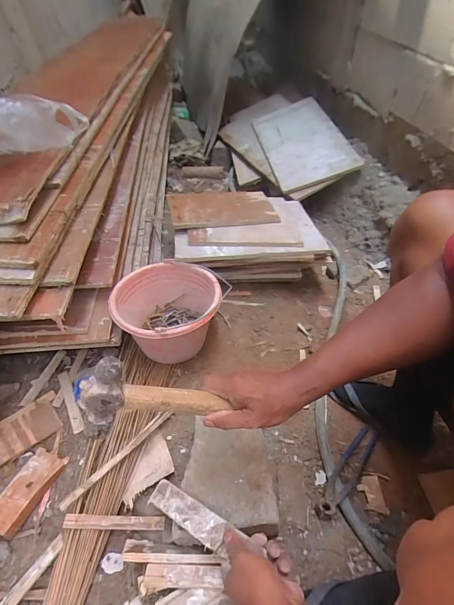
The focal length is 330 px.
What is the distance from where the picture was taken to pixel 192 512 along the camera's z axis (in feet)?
1.652

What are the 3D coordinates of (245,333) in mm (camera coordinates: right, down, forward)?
(52, 84, 912)

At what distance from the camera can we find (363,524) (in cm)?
61.0

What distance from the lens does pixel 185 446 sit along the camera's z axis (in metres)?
0.703

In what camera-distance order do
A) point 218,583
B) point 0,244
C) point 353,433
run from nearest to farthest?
point 218,583 → point 0,244 → point 353,433

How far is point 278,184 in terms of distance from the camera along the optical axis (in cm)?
136.5

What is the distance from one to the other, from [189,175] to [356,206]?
0.902 metres

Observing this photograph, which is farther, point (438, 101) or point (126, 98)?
point (126, 98)

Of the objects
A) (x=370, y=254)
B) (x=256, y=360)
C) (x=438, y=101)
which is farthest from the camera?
(x=370, y=254)

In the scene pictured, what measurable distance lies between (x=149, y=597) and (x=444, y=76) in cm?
135.7

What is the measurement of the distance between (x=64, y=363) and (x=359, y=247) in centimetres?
104.1

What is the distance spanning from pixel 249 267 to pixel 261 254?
0.191ft

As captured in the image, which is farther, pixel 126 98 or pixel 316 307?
pixel 126 98

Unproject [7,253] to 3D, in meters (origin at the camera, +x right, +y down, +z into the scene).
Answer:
(-0.413, -0.092, 0.626)

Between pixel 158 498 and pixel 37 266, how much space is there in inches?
18.16

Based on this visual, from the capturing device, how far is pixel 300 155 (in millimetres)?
1411

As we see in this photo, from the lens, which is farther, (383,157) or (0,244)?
(383,157)

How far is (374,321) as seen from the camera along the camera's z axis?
0.409 metres

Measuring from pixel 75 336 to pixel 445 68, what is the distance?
118.4cm

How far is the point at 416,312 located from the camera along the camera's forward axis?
382mm

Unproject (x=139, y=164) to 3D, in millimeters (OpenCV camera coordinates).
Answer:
(-327, -515, 1242)

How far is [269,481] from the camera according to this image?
1.785 ft

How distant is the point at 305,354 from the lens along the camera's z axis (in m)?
0.879
